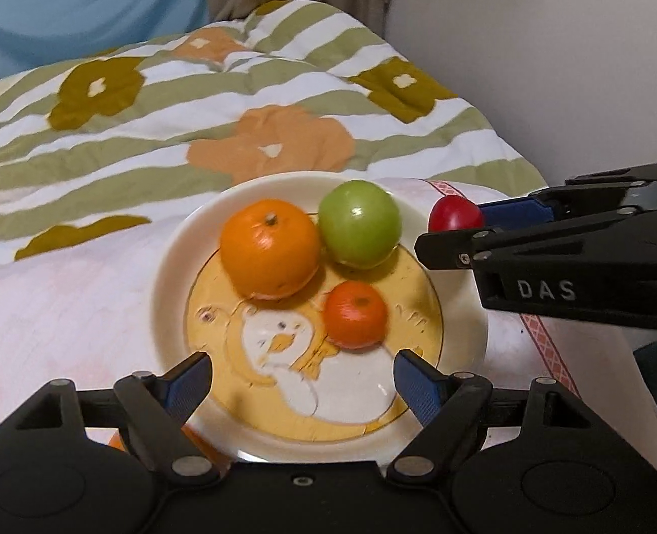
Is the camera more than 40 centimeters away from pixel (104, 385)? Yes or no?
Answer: no
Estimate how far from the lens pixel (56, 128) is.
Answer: 61.8 centimeters
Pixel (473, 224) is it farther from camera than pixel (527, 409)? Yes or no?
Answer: yes
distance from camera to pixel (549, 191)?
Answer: 16.5 centimeters
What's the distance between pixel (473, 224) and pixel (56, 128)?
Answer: 83.5 centimeters
